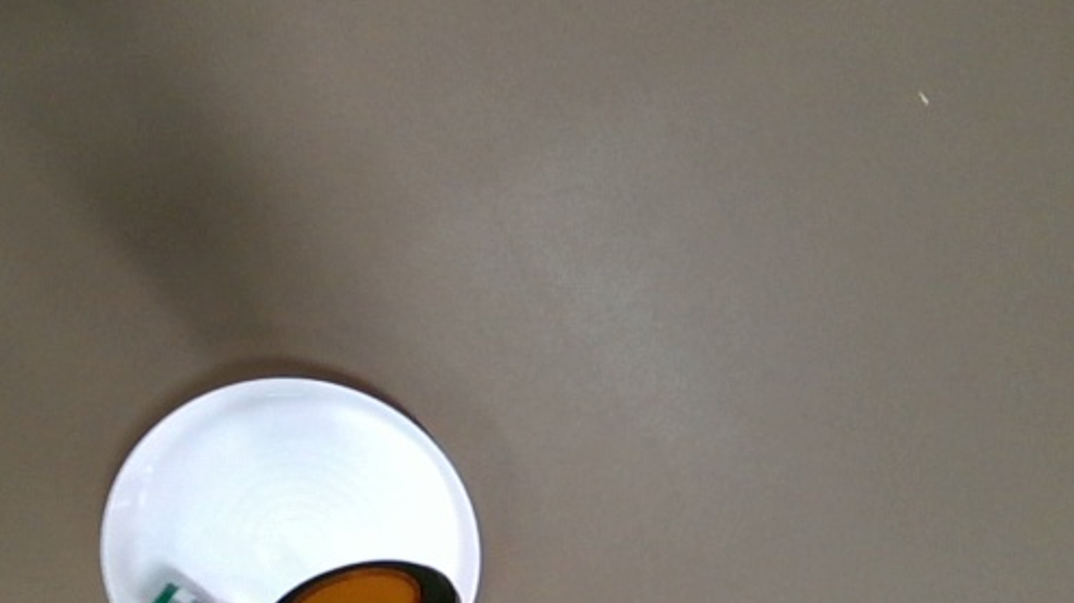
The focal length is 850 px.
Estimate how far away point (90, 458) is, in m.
0.41
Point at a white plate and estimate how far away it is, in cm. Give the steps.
Location: (279, 480)
Edges: (105, 579), (453, 468)
Size in pixels = √((453 - 105)² + (579 - 468)²) = 365 px
Actual size ≈ 17.9 cm
Distance from the camera = focal length × actual size / size in pixels = 850 × 17.9 / 365 = 41.7 cm
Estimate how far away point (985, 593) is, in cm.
44.6
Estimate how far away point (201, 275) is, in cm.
39.9
